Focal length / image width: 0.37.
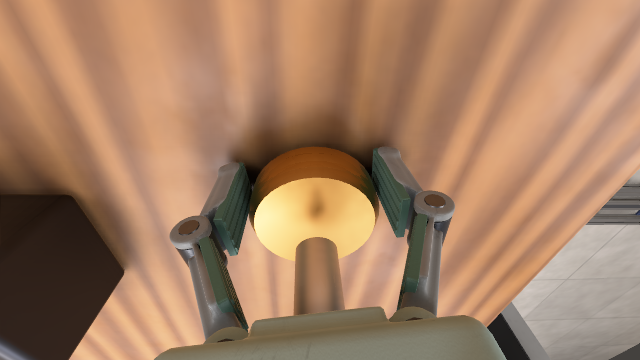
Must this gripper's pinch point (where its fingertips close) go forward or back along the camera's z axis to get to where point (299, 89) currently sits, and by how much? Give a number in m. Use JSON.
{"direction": "back", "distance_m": 0.018}

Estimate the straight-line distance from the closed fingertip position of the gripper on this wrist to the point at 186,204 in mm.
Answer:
83

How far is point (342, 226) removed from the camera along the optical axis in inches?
5.27

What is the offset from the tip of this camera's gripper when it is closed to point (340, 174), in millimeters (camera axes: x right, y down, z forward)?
(14, -4, -19)

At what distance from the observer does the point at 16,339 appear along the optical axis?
4.59 inches

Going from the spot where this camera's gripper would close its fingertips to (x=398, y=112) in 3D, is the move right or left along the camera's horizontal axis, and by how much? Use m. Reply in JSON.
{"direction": "right", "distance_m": 0.045}

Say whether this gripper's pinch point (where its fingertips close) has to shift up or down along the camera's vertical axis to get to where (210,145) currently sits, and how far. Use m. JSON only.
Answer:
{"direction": "up", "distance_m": 0.020}

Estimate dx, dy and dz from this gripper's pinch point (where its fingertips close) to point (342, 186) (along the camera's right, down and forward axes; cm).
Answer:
(1.5, 0.2, -1.9)

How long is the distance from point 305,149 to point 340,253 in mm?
65

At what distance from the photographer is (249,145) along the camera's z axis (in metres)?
0.14

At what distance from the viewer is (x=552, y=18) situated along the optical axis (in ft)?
0.35

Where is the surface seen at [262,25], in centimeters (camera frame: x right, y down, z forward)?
(-2.4, -6.4, 10.3)

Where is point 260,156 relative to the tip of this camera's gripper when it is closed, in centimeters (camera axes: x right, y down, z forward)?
(-2.9, -1.4, 0.3)

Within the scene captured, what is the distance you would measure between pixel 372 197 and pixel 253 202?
0.198ft

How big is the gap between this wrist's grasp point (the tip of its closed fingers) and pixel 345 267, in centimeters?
10.2

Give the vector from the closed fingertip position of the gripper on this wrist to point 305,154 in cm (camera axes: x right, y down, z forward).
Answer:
(-0.3, -1.4, -1.3)

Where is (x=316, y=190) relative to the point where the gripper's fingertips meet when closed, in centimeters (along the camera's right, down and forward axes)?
(0.3, 0.4, -1.8)

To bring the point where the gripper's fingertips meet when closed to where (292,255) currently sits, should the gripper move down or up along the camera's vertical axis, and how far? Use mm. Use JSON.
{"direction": "down", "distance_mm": 43}

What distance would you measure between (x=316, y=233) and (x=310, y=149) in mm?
46

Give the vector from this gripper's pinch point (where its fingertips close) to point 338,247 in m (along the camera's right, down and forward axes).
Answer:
(0.015, 0.038, 0.008)
